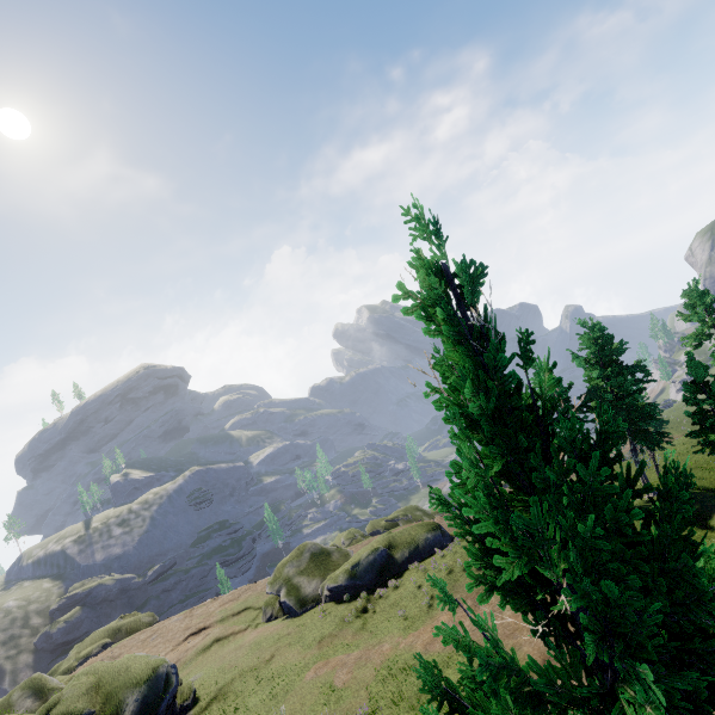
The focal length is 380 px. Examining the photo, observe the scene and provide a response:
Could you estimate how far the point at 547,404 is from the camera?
3126mm

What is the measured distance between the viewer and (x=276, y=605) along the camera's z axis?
40005 millimetres

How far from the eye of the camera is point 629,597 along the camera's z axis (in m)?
2.21

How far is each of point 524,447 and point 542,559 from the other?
0.85 m

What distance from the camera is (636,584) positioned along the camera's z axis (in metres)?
2.15

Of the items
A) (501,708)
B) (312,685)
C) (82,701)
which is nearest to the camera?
(501,708)

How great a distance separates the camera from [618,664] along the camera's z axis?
7.75 ft

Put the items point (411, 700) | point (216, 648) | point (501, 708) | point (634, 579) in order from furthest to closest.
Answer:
point (216, 648) > point (411, 700) > point (501, 708) > point (634, 579)

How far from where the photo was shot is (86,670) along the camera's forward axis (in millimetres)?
31206

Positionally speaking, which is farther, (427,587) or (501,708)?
(427,587)

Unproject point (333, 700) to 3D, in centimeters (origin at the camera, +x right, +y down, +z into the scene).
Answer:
(-143, 2014, 2190)

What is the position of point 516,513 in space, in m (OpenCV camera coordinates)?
(1.07, 1.07, 2.59)

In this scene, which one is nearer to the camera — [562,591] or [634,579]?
[634,579]

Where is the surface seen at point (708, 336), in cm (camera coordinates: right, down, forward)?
(2854, -170, 3172)

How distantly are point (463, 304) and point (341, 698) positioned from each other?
90.2ft

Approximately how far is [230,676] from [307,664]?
9.01 meters

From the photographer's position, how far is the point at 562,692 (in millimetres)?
2761

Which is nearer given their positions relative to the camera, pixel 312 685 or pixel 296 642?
pixel 312 685

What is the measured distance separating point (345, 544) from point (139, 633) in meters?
30.7

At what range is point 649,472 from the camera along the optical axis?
3296 centimetres

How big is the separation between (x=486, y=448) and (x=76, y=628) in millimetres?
103431

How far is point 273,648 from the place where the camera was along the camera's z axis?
31.9 meters

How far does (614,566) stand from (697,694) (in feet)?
3.61
